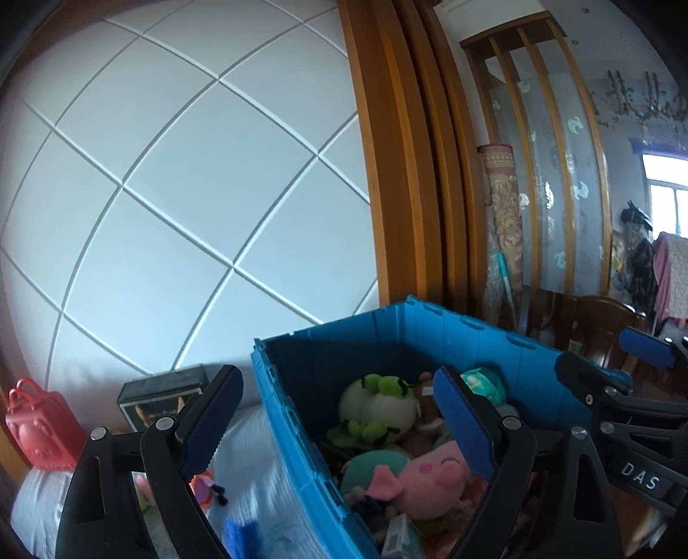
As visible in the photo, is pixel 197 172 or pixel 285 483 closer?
pixel 285 483

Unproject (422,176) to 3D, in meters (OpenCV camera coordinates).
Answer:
(0.259, -0.365, 0.745)

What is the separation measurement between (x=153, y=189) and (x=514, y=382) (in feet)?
3.125

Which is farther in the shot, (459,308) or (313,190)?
(459,308)

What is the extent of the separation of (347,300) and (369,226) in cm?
25.9

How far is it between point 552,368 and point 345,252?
677 mm

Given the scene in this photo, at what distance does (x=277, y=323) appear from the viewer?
0.794m

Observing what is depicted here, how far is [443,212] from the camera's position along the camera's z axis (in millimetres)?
839

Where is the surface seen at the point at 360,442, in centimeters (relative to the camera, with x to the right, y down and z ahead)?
(4.3, 30.1, 47.8)

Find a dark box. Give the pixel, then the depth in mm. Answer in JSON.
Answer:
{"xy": [166, 400], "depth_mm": 546}

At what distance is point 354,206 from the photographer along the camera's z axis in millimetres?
834

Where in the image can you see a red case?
(39,426)

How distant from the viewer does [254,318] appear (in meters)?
0.760

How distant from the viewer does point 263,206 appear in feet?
2.325

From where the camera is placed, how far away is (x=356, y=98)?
69.3 cm

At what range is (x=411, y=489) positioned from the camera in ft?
0.779

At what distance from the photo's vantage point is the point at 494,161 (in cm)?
93.4

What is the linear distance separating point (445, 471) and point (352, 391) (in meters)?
0.329

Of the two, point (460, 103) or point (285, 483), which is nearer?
point (285, 483)
